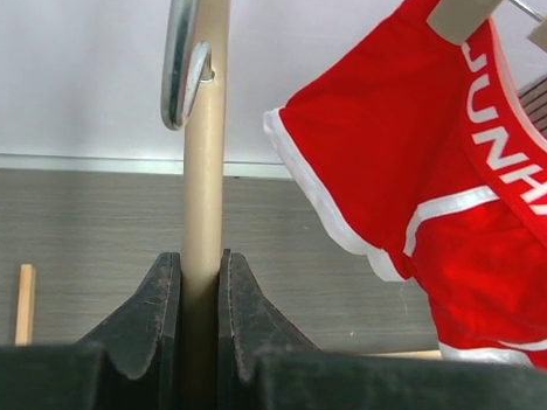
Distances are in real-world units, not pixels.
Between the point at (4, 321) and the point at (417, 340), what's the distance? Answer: 50.0 cm.
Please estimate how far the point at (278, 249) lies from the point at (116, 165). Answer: 24.6 cm.
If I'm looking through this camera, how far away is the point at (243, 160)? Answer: 71.1 cm.
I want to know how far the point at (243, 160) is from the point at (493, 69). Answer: 48.6 cm.
